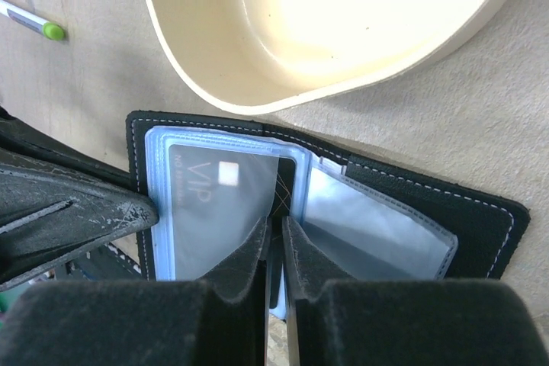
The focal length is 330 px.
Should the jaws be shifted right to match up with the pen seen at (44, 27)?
No

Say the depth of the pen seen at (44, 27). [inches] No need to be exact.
8 in or so.

